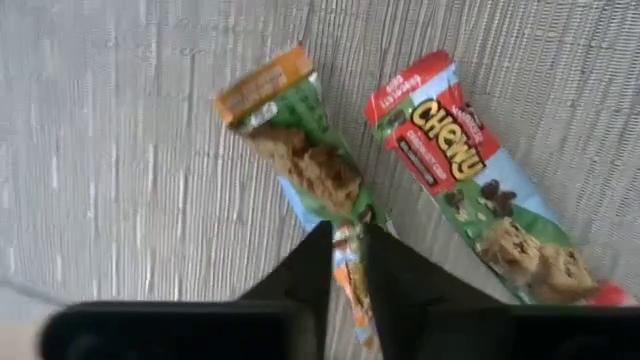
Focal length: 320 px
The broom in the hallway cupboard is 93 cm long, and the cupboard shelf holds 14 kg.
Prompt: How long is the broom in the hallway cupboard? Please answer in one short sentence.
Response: The broom is 93 cm long.

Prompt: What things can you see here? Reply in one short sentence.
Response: Two wrapped snack bars lie on a grey textured surface, with dark gripper fingers at the bottom.

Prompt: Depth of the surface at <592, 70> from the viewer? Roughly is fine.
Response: Around 13 cm.

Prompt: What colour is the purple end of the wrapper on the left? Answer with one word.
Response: Orange

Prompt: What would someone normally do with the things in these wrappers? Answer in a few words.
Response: Eat them as a snack

